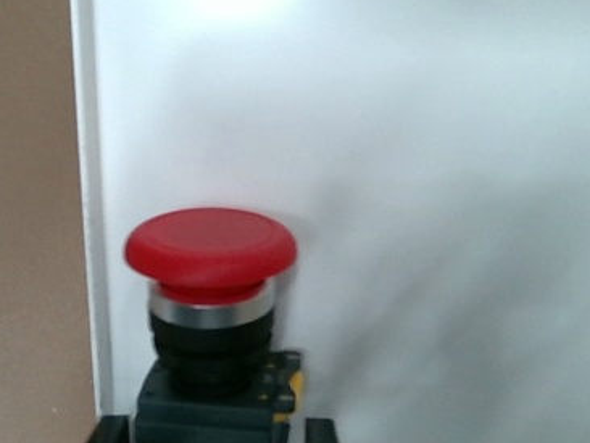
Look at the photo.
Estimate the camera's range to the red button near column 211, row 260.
0.132 metres.
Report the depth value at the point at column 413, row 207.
0.161 metres.
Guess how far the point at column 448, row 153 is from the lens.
0.157 metres.
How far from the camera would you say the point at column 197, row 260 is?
0.132 metres.
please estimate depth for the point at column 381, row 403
0.176 metres.
